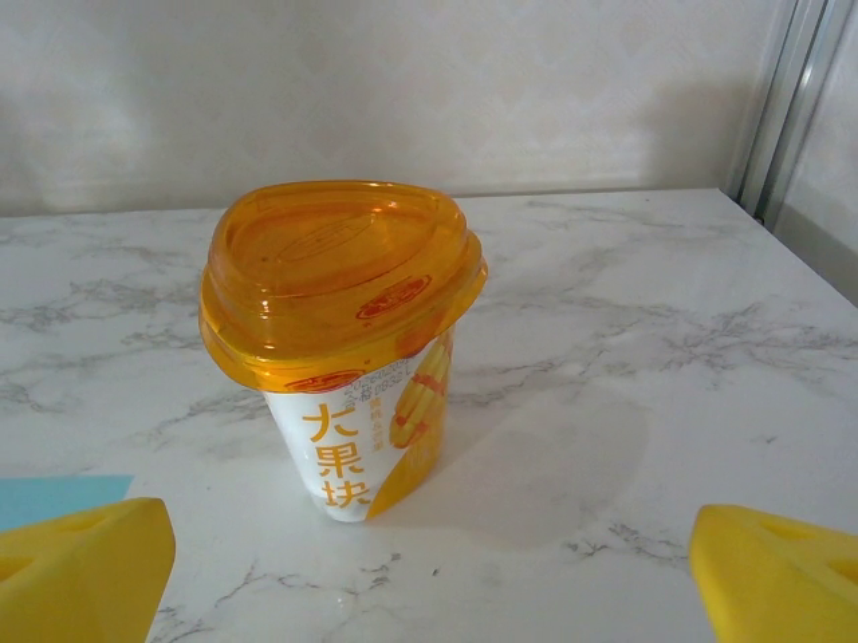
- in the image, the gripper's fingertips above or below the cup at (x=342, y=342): Below.
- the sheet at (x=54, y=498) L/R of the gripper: Left.
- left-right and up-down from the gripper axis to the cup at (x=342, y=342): Left 2.5 centimetres, up 0.7 centimetres.
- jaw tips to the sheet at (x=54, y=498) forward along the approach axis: 10.2 centimetres.
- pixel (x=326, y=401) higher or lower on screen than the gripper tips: Higher.
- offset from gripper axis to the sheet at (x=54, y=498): Left 16.3 centimetres, down 9.0 centimetres.
